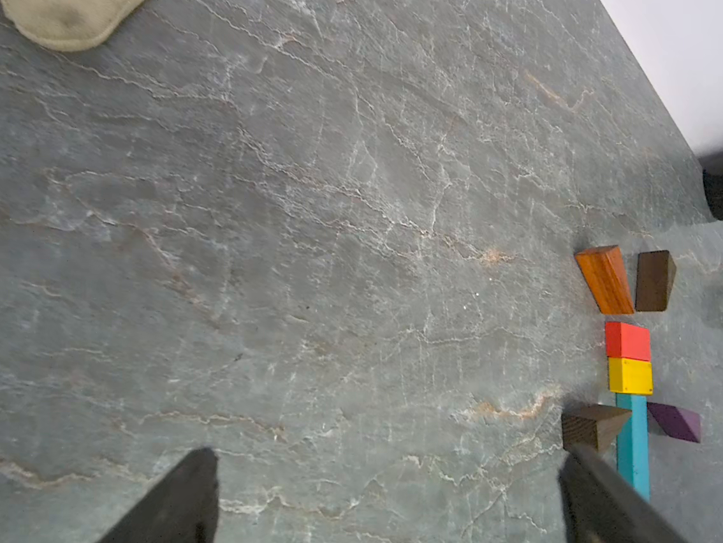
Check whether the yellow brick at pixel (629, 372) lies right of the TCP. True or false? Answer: True.
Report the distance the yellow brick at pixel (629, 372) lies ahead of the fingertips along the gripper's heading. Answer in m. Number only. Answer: 0.233
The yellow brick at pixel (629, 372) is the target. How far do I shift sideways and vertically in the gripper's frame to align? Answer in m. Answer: right 0.226, then down 0.200
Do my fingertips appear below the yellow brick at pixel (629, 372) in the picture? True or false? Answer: True.
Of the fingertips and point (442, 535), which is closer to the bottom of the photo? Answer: Point (442, 535).
